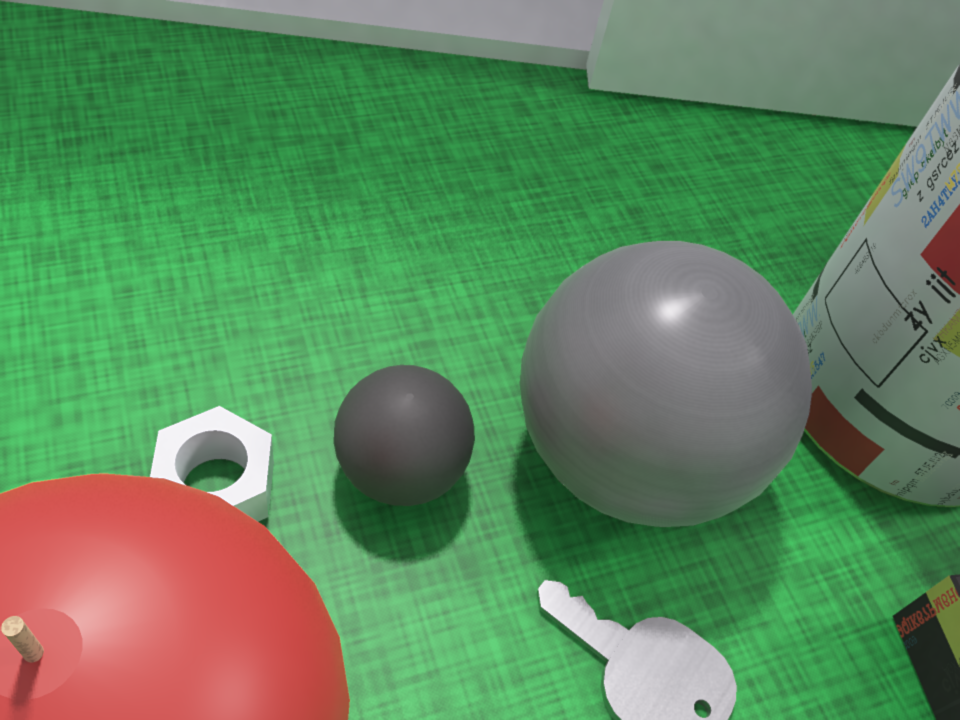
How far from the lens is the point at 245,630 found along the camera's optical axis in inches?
5.23

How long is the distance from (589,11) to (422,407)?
209 millimetres

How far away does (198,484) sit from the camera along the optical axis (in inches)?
8.70

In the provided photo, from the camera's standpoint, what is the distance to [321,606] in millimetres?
157

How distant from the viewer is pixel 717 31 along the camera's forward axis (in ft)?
1.012

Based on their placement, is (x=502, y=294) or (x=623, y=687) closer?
(x=623, y=687)

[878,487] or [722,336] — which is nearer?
[722,336]

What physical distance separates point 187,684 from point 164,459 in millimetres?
93

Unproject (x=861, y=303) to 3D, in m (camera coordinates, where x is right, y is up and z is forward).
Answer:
(0.092, 0.014, 0.220)

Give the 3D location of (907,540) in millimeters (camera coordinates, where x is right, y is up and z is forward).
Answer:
(112, -47, 239)

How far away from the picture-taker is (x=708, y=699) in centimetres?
20.4

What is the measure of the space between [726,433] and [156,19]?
9.90 inches

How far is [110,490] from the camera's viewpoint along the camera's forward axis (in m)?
0.145

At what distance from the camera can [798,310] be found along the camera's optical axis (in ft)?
0.848

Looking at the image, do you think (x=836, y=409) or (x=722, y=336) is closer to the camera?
(x=722, y=336)

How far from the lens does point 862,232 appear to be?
0.729 ft

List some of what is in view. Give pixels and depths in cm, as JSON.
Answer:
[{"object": "nut", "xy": [220, 443], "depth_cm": 22.0}]

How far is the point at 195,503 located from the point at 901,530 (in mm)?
183
